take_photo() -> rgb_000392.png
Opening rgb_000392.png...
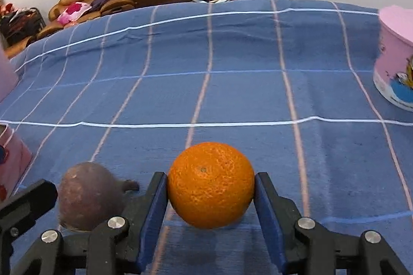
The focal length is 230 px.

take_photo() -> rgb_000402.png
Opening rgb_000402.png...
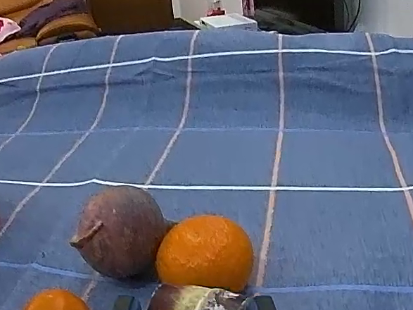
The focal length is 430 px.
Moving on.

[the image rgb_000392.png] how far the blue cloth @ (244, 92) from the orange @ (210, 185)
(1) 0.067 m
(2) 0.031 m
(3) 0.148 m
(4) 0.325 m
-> (3)
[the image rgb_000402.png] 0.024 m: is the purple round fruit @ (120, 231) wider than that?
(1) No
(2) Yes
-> (2)
